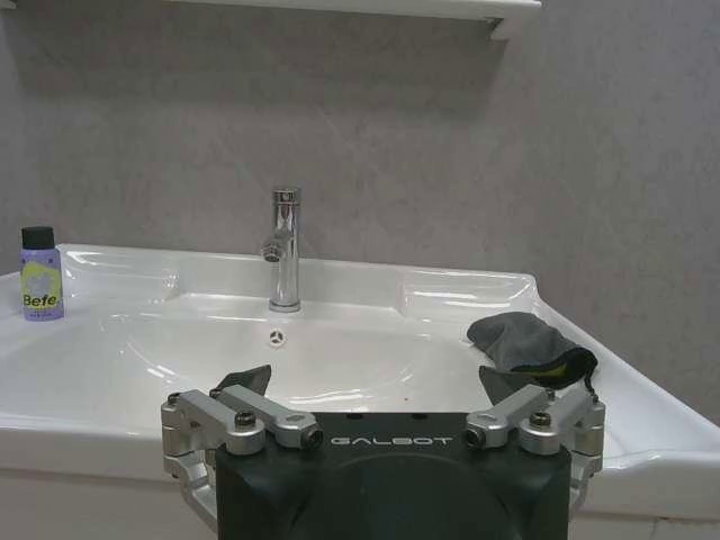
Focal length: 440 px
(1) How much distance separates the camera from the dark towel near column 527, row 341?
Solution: about 49.6 centimetres
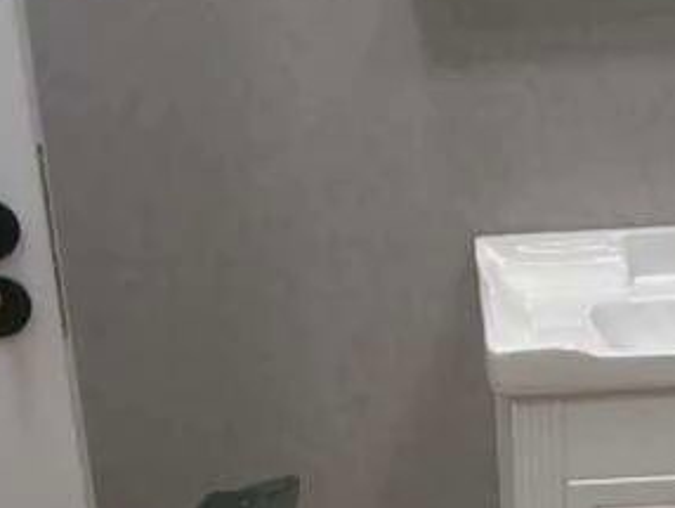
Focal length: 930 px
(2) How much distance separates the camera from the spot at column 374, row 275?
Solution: about 15.9 centimetres
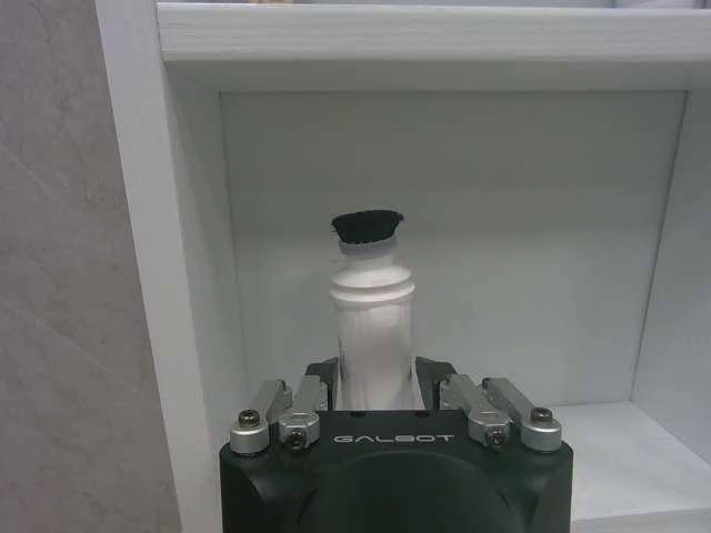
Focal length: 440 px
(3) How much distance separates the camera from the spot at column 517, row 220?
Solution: about 24.6 centimetres
